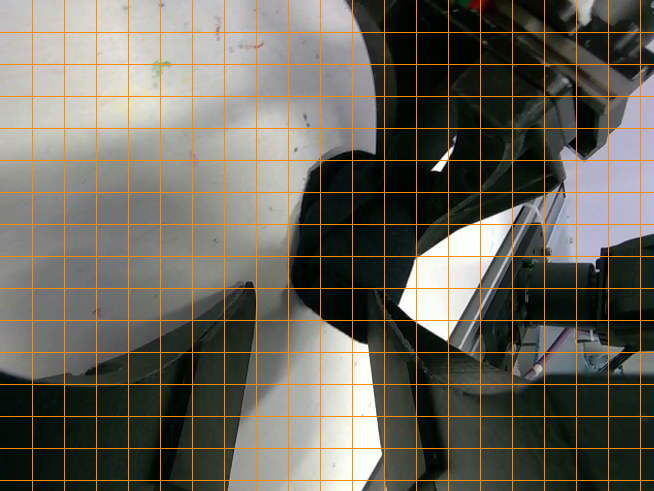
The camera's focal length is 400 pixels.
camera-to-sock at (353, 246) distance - 0.163 m
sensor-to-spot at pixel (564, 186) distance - 0.612 m
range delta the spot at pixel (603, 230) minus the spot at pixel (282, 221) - 0.441 m
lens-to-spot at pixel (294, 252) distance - 0.174 m
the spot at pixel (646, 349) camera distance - 0.318 m
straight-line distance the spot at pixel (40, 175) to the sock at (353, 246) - 0.106 m
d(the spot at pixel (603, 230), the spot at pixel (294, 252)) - 0.621 m
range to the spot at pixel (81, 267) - 0.111 m
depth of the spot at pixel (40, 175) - 0.104 m
